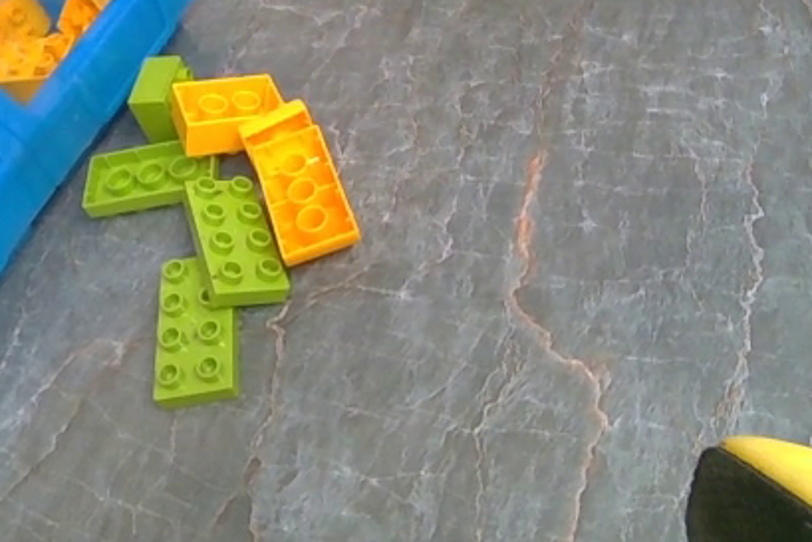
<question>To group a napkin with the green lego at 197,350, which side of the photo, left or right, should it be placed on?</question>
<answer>left</answer>
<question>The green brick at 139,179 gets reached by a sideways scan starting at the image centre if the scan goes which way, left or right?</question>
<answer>left</answer>
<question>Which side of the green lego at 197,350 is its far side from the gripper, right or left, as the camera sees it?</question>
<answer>left</answer>
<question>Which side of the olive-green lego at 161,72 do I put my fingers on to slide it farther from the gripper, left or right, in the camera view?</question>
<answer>right</answer>
